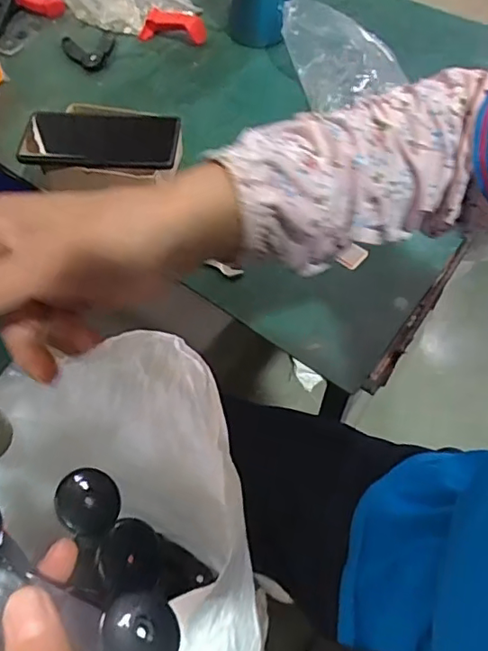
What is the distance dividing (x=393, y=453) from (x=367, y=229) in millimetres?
337

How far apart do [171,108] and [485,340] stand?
51.48 inches

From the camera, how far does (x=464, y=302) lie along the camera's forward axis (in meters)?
1.584

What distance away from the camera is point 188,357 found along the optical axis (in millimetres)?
426

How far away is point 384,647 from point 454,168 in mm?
326

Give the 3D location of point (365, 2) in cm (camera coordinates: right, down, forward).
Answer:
(19.1, -51.2, 88.2)

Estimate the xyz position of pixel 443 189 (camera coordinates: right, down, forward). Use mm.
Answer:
(116, -80, 333)

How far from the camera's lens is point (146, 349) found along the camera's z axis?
451 millimetres

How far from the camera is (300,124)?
30.2 cm

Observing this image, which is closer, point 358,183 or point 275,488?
point 358,183

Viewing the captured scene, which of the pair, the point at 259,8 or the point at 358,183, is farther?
the point at 259,8

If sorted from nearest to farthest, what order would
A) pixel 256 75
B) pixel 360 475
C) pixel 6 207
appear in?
pixel 6 207, pixel 360 475, pixel 256 75

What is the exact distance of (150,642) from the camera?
24.2cm

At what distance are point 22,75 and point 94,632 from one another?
2.126 ft

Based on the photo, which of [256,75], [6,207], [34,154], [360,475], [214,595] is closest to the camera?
[6,207]

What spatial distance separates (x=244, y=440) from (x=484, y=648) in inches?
12.78

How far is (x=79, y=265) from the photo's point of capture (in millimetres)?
237

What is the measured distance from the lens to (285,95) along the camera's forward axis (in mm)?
702

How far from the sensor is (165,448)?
0.533 m

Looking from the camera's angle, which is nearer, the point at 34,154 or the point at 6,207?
the point at 6,207

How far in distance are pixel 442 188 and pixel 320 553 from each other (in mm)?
397

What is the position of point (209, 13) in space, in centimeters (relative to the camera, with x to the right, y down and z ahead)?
(-4.9, -43.9, 76.9)

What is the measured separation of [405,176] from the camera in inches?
12.67
